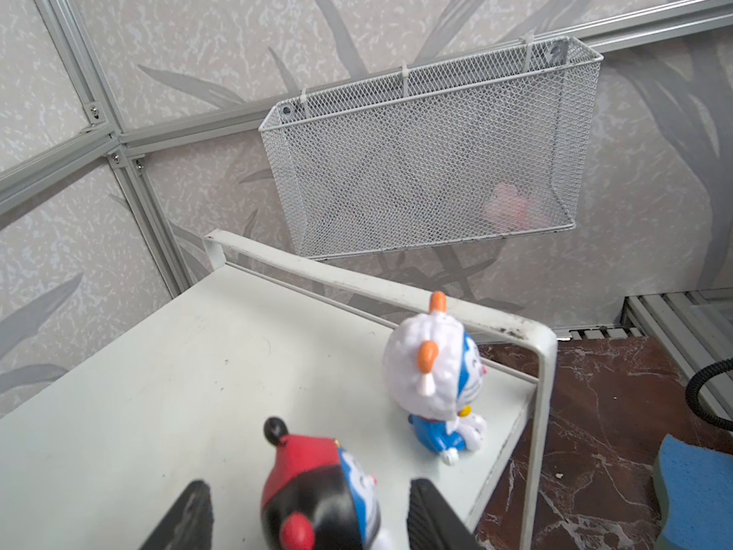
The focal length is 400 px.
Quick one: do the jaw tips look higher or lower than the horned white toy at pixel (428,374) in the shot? lower
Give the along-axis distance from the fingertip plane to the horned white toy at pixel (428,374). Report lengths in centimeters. approx. 2.5 cm
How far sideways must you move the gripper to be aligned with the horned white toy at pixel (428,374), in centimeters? right: 3.3 cm
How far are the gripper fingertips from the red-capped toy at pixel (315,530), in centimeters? approx. 1.2 cm
